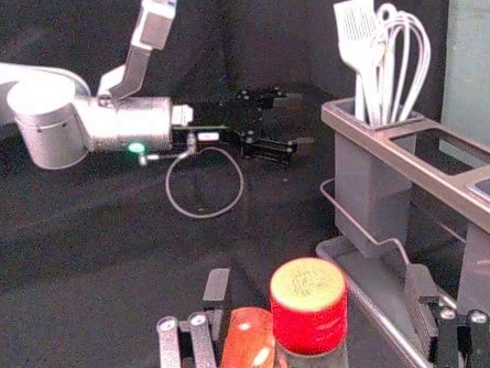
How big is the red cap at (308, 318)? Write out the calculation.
Physical size ≈ 3.5 cm
Edges: (308, 258), (308, 354)
Apparent size = 354 − 258 = 96 px
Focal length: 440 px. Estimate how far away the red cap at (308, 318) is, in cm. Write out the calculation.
Depth = focal length × physical size ÷ apparent size = 440 × 3.5 ÷ 96 = 16.0 cm
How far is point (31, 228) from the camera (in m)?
0.485
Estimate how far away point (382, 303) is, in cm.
36.7
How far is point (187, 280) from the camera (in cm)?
40.8
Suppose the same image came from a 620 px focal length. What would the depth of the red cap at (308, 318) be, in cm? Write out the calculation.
Depth = focal length × physical size ÷ apparent size = 620 × 3.5 ÷ 96 = 22.6 cm
